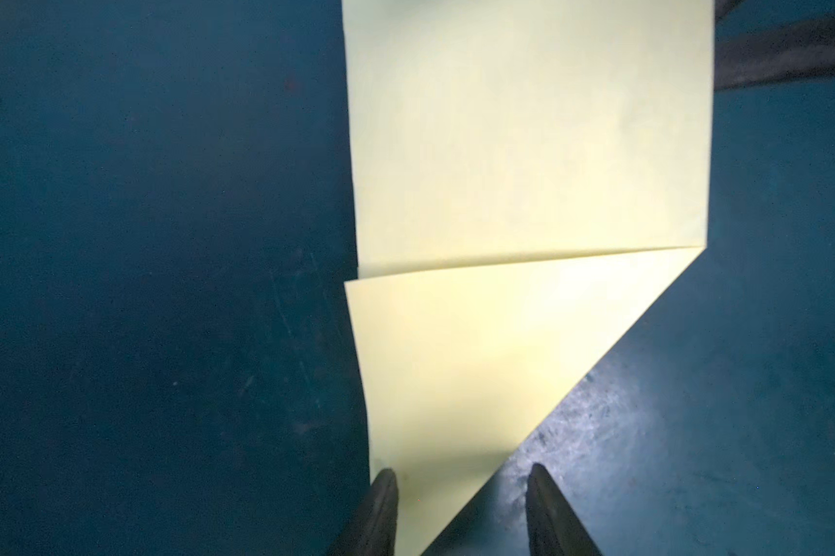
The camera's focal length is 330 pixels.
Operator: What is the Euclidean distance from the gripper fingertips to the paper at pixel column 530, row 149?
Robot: 9.2 cm
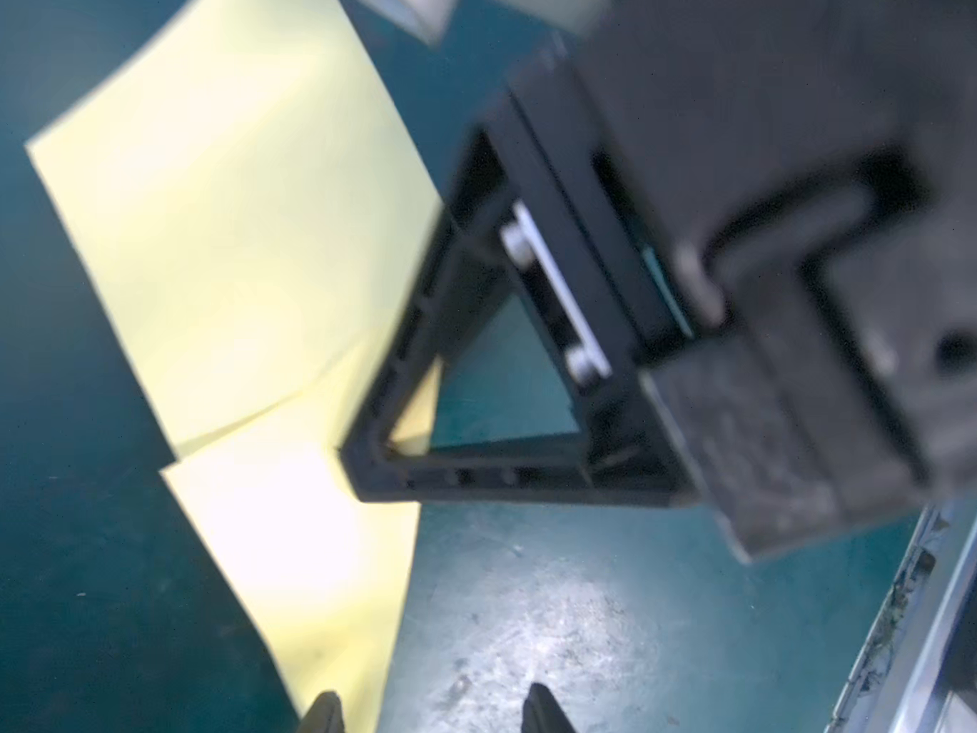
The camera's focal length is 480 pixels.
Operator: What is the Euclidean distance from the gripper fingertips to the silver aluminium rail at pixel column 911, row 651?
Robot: 21.6 cm
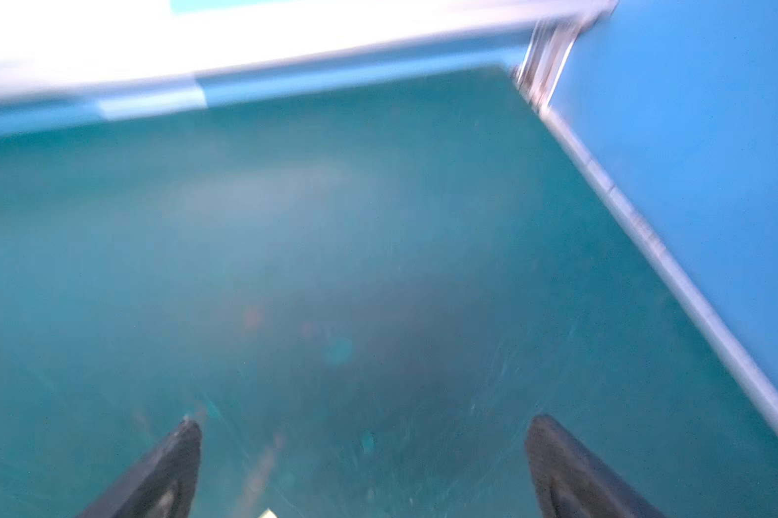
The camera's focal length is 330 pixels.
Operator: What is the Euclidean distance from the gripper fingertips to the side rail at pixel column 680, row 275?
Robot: 29.1 cm
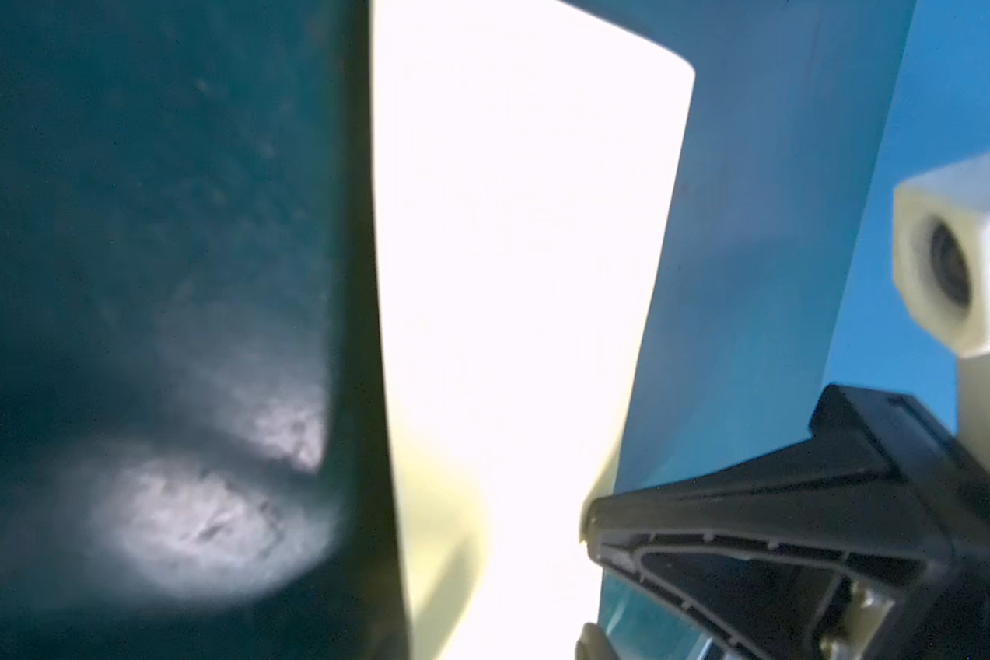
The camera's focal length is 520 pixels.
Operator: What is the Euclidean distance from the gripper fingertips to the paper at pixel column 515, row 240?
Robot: 6.5 cm
